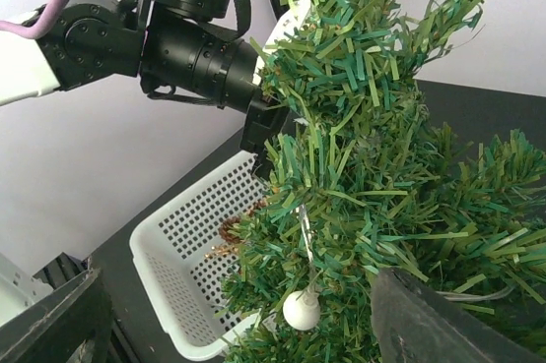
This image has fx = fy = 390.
If the image were rotated by four quarter turns, would the tree sit on the right or left?
A: left
B: right
B
A person faces the camera. To push the white ball toward the tree, which way should they slide it, their left or right?
A: right
B: left
B
